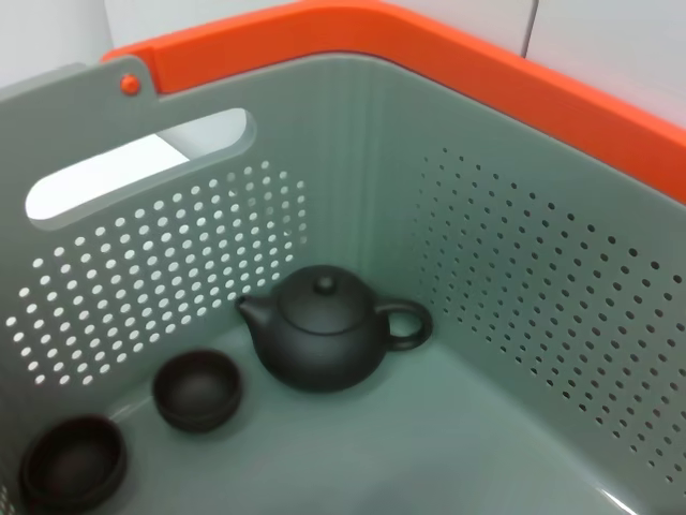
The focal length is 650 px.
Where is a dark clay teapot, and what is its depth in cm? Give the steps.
Pixel: (319, 332)
Edge pixels: (259, 358), (386, 299)
Size in pixels = sqrt((386 - 259)^2 + (358 - 299)^2) = 140 px
True size: about 8.6 cm
Depth = focal length * true size / size in pixels = 650 * 8.6 / 140 = 39.9 cm
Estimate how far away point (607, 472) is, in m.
0.35
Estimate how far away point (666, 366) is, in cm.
29.9
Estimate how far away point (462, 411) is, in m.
0.39
